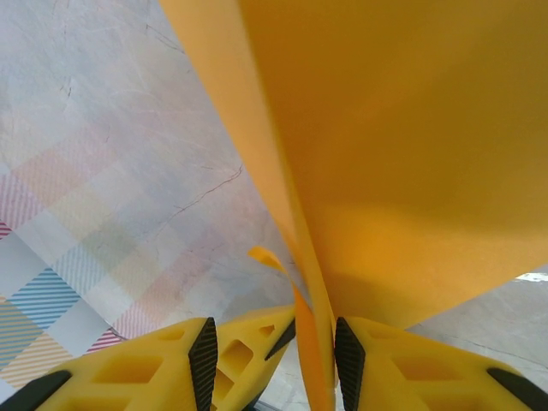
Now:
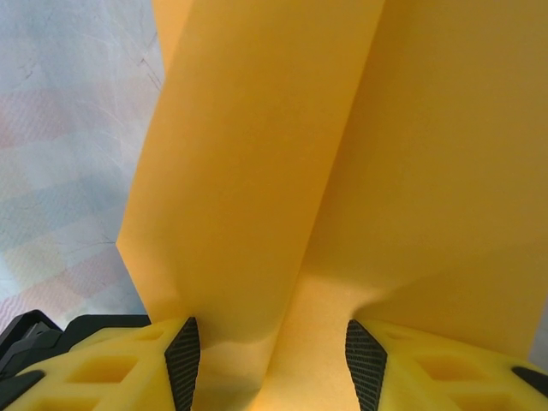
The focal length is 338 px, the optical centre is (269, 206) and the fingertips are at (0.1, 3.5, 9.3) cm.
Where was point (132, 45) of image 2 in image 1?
[134, 17]
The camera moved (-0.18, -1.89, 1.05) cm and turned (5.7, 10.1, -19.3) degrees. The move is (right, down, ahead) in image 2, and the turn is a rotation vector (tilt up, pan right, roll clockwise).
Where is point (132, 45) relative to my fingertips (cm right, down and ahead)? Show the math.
Match in image 1: (134, 17)
Lens distortion: small
With the camera's turn undone = (134, 17) rotated by (-5.7, -10.1, 19.3) degrees = (139, 4)
Shift in y = 4 - 45 = -41 px
Pixels from centre = 4 - 206 = -202 px
Depth = (focal length * move down - pixels from centre * move ahead) / shift = (338 * (-1.89) - (-202) * 1.05) / (-41) = (-638.82 - (-212.1)) / (-41) = -426.72 / (-41) = 10.4 cm
Right of the camera = (x - centre x) * depth / focal length = (132 - 269) * 10.4 / 338 = -4.2 cm
Down from the camera = (y - centre y) * depth / focal length = (45 - 206) * 10.4 / 338 = -5.0 cm
Offset = (right, down, depth) - fingertips = (-4.2, -5.0, 10.4) - (0.1, 3.5, 9.3) = (-4.3, -8.5, 1.1) cm
Is that point where the fingertips would close? no
